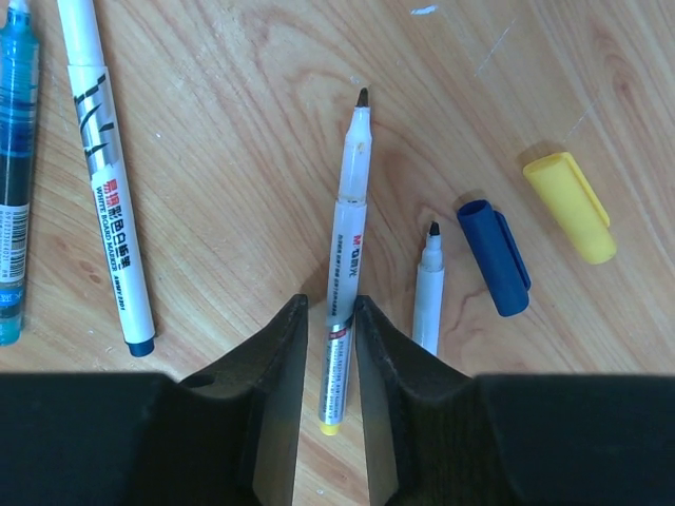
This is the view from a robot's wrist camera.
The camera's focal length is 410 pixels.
Q: Looking through the camera, which side of the shorter white pen at (429,269) does the teal pen at (19,44) sit on, left or right?
A: left
Q: Which side of the photo is the yellow pen cap at (556,178) on, left or right?
A: right
Q: Suppose a fan blew on the teal pen at (19,44) from the side that faces away from the centre of the picture. Which way would it get pushed, right or left?
A: right
Q: Going from the bottom of the image toward the top, which do you get to later: the teal pen at (19,44) or the dark blue pen cap at (496,252)?
A: the teal pen
Q: Which direction of camera yaw, right or left, would bring the yellow pen cap at (556,178) closer to the middle of the image?
A: right
